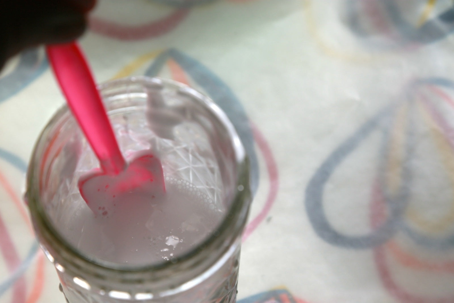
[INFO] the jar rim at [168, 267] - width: 6.9 cm
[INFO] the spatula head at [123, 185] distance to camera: 26.1 cm
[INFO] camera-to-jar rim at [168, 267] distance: 21.8 cm
